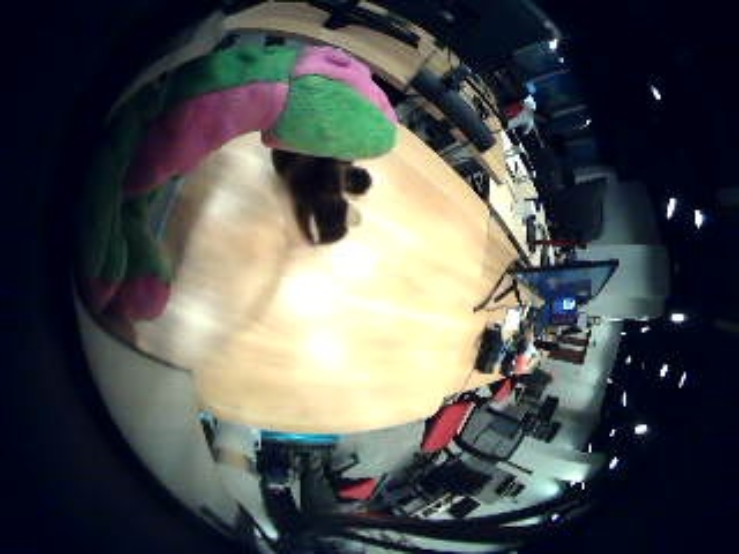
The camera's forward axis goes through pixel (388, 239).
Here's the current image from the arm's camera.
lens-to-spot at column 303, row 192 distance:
21 cm.
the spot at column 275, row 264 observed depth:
25 cm.
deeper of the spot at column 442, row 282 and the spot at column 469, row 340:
The spot at column 469, row 340.
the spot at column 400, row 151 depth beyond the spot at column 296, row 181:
17 cm.
